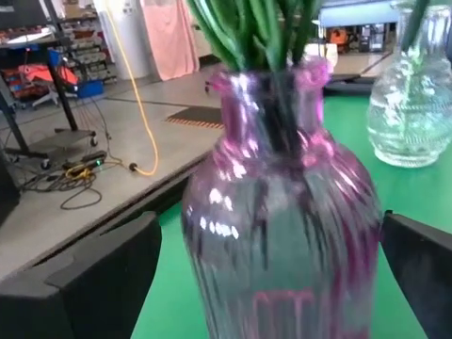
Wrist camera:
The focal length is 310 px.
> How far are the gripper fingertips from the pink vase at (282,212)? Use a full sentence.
Distance from the claw tips to the pink vase at (282,212) is estimated at 34 millimeters.
